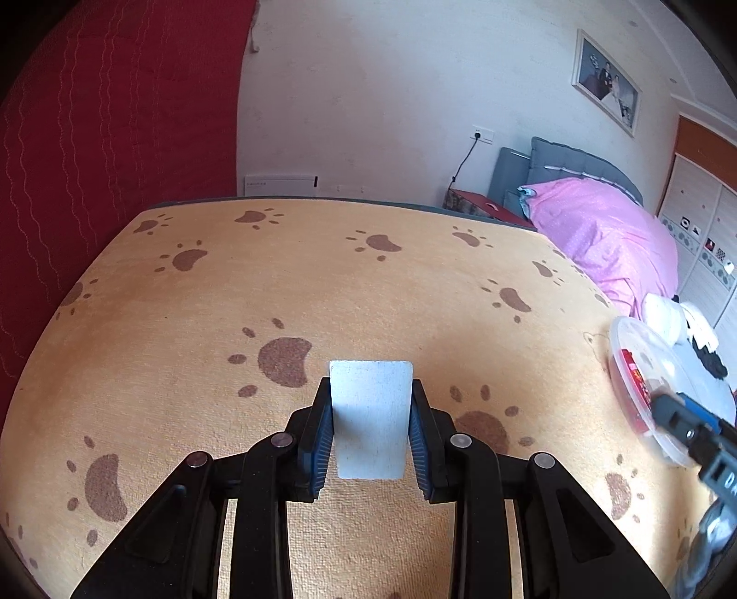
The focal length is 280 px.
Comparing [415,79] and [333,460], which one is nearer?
[333,460]

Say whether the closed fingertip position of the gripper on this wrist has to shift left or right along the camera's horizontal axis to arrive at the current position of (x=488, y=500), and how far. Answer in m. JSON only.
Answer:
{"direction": "right", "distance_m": 0.028}

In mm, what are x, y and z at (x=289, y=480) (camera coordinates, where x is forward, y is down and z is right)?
(67, 46, -22)

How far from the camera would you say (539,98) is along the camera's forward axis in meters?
1.207

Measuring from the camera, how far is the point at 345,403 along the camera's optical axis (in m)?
0.100

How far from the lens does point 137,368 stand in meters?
0.149

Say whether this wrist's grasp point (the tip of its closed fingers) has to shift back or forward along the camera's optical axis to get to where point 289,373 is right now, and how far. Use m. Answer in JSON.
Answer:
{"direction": "forward", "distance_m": 0.045}

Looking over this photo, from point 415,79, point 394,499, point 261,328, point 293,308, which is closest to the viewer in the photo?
point 394,499

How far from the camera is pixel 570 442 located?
160 millimetres

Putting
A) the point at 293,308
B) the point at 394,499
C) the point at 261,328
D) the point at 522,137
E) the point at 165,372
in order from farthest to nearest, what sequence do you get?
the point at 522,137 > the point at 293,308 > the point at 261,328 > the point at 165,372 > the point at 394,499

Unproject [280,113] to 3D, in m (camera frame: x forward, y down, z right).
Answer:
(1.127, -1.009, -0.450)

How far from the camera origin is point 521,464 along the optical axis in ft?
0.223

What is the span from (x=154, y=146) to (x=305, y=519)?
2.073ft

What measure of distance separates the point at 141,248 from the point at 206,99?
2.371 ft

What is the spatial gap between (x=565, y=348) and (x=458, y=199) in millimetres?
1396

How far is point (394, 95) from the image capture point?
1168mm

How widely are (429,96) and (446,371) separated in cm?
159.9

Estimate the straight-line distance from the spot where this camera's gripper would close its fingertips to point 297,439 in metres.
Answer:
0.056

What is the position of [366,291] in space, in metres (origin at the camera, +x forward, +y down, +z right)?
(0.252, -0.019, -0.002)

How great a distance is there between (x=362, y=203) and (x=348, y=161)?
1163mm

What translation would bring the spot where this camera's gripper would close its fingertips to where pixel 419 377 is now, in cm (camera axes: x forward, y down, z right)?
(6.1, 1.0, 3.5)

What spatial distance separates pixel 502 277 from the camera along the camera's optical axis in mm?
319

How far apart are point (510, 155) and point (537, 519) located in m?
1.907

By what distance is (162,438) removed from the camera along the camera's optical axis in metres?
0.121

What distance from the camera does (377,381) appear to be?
0.317 ft

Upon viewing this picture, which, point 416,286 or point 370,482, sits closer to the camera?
point 370,482

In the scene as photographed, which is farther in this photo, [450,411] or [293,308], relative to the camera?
[293,308]
